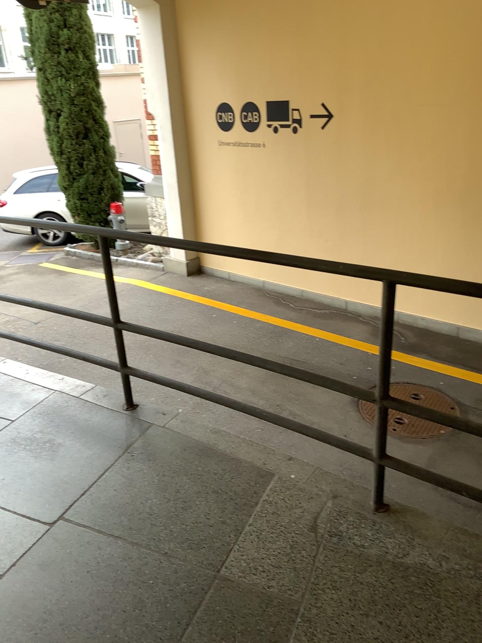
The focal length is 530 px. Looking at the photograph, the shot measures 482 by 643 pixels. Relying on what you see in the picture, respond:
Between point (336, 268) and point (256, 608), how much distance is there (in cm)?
113

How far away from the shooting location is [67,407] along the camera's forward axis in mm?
2775

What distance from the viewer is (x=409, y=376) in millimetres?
4617

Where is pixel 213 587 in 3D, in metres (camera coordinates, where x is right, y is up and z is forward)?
(-0.09, -0.88, 1.72)

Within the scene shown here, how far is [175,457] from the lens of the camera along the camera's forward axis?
2.34 metres

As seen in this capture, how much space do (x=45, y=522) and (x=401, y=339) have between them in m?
3.74

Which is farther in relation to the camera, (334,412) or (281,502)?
(334,412)

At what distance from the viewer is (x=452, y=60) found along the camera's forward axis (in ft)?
15.0

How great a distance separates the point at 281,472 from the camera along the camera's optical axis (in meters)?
2.21

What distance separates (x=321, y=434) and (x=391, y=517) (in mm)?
391

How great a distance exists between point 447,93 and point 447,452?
3.21 m

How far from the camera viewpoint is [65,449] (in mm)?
2430

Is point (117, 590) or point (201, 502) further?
point (201, 502)

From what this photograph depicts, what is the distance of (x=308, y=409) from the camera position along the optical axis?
424 centimetres

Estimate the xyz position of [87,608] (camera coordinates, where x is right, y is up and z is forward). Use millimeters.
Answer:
(-480, -925, 1681)

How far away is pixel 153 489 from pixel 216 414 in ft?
3.59

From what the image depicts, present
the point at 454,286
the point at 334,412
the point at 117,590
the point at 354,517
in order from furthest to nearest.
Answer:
the point at 334,412 → the point at 354,517 → the point at 117,590 → the point at 454,286

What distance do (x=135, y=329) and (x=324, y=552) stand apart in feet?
4.09

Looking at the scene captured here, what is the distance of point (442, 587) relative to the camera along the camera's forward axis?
168 cm

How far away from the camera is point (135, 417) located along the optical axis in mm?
2664

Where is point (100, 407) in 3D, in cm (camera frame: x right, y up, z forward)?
(-72, -48, 275)

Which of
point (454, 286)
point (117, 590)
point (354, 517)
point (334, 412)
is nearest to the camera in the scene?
point (454, 286)
